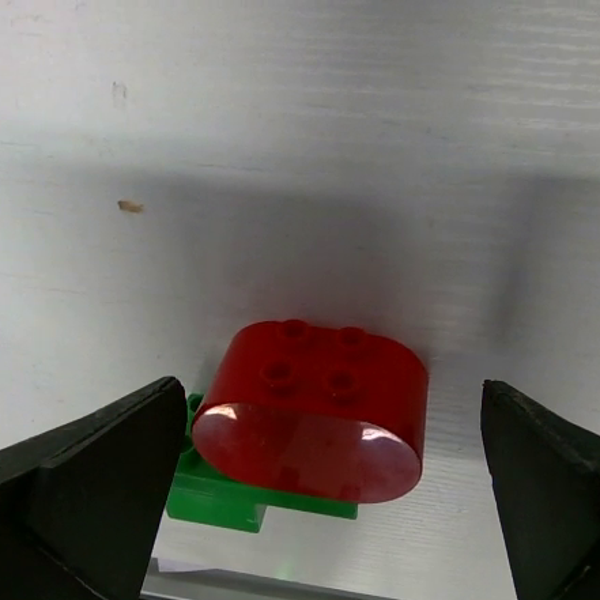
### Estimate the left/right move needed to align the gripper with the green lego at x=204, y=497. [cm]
Maybe 4.0 cm to the left.

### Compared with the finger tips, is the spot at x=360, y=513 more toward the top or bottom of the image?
The spot at x=360, y=513 is closer to the bottom edge than the finger tips.

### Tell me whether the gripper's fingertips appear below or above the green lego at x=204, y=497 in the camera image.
In the camera image, the gripper's fingertips are above the green lego at x=204, y=497.

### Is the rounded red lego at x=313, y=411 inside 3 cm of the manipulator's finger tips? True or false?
True

